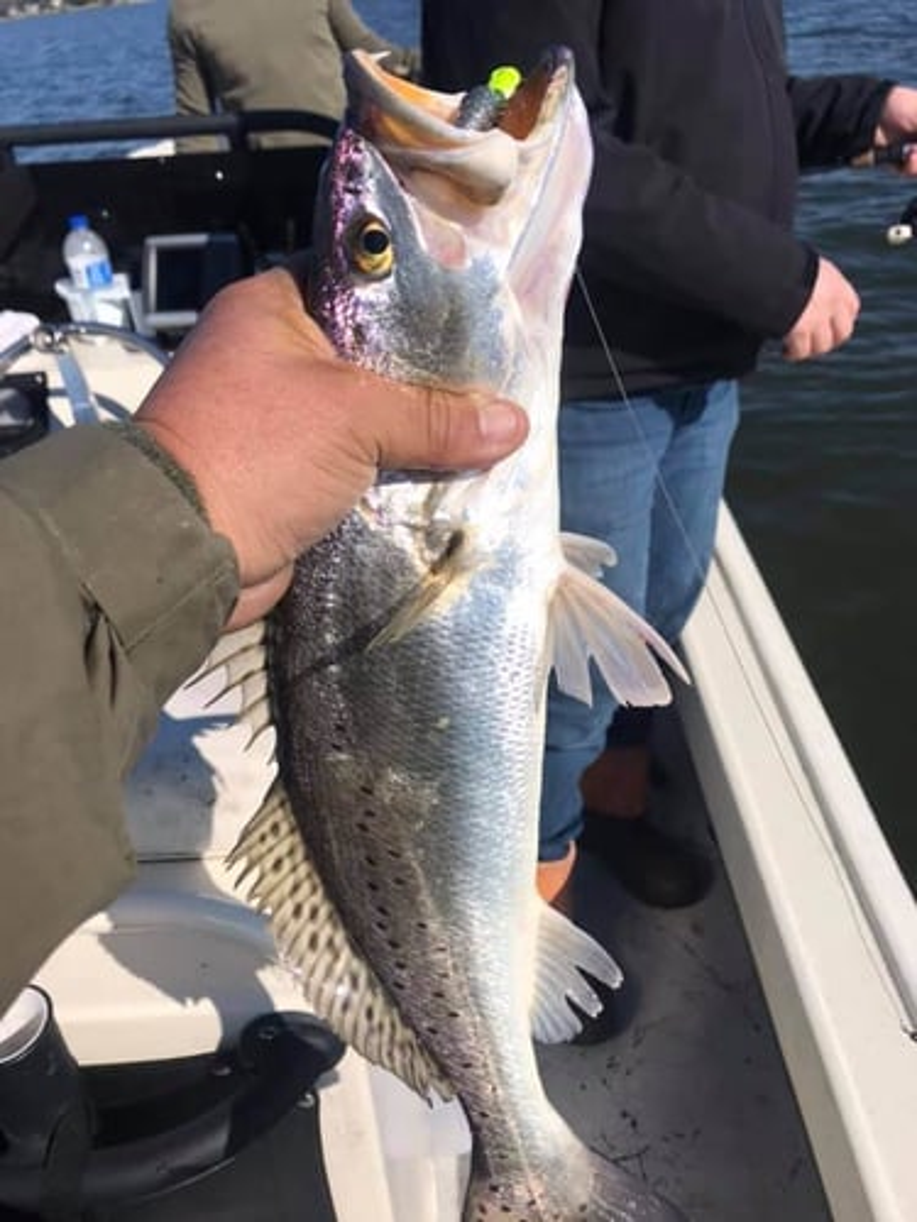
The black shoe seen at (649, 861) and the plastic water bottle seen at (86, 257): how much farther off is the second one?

approx. 82 cm

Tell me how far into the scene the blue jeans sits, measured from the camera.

approx. 234 cm

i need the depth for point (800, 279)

approx. 213 cm

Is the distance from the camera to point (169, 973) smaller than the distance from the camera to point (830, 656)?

yes

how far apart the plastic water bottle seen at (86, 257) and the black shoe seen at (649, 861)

approx. 169 cm

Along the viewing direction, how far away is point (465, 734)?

approx. 179 cm

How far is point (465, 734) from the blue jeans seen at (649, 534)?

approx. 64 cm

